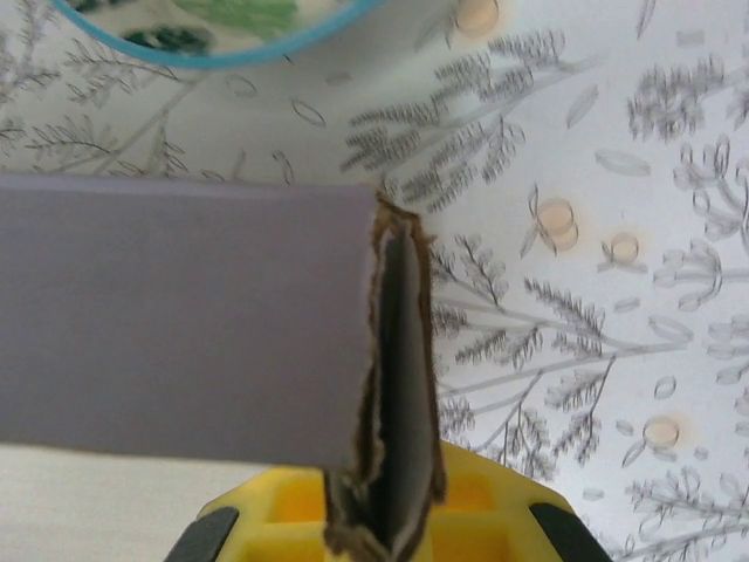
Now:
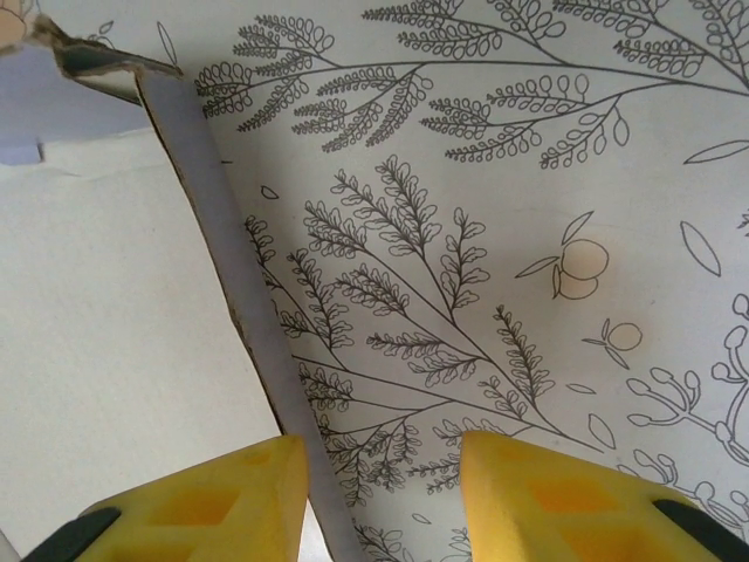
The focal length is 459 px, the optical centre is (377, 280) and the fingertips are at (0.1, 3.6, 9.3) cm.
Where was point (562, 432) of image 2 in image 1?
[640, 345]
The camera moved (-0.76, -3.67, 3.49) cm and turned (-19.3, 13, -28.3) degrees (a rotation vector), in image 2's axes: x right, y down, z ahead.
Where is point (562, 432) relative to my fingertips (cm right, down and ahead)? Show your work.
In image 1: (640, 345)
Lens distortion: small
With the camera's turn undone = (640, 345) rotated by (19.3, -13, 28.3) degrees = (495, 277)
Disparity in y = 277 - 432 = -155 px
Pixels from centre = 277 - 280 = -3 px
Depth = (focal length * move down - pixels from centre * move ahead) / disparity = (459 * (-3.67) - (-3) * 3.49) / (-155) = (-1684.53 - (-10.47)) / (-155) = -1674.06 / (-155) = 10.8 cm
Right of the camera = (x - centre x) * depth / focal length = (562 - 377) * 10.8 / 459 = 4.4 cm
Down from the camera = (y - centre y) * depth / focal length = (432 - 280) * 10.8 / 459 = 3.6 cm
Offset = (right, down, depth) - fingertips = (4.4, 3.6, 10.8) - (0.1, 3.6, 9.3) = (4.3, 0.0, 1.5) cm
If I closed now, would that point be between the fingertips? maybe
